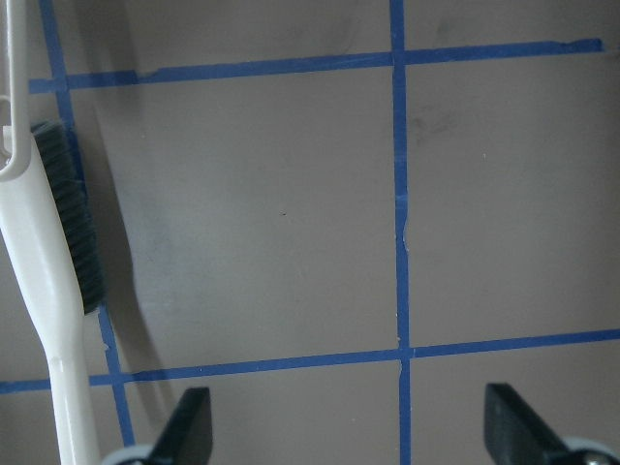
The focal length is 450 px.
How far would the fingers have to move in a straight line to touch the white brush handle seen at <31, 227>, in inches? 9.7
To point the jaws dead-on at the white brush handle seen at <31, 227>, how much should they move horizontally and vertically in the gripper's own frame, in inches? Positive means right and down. -7.7, -2.0
